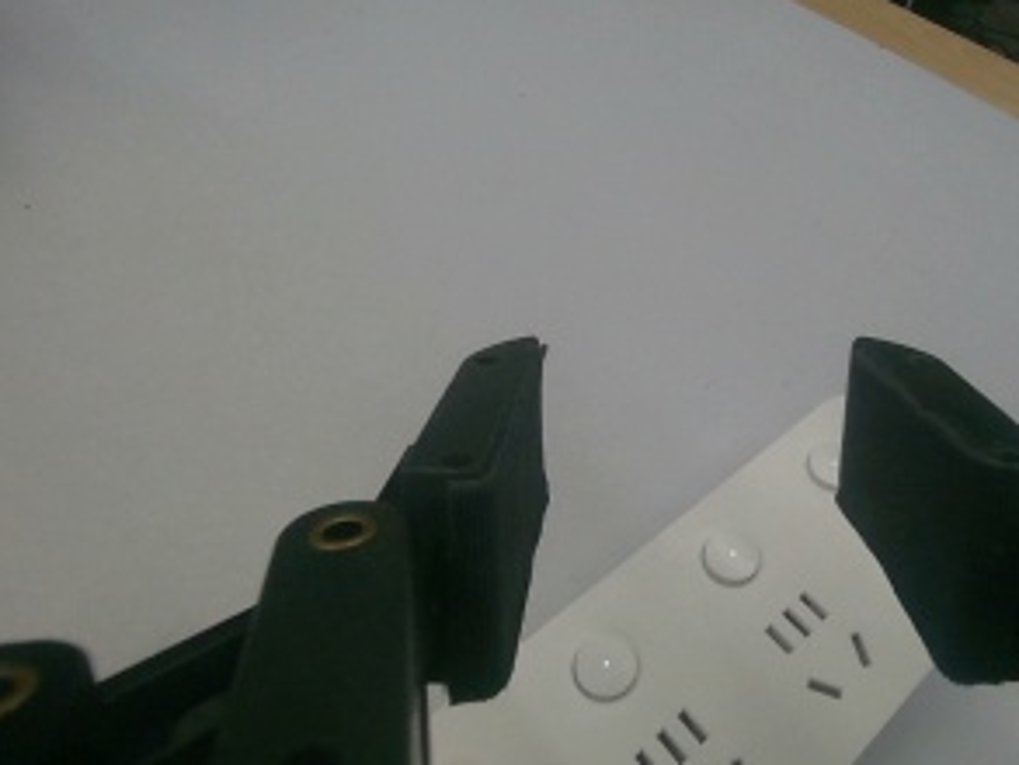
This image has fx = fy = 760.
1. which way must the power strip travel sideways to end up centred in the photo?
left
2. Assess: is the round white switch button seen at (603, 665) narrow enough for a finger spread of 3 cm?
yes
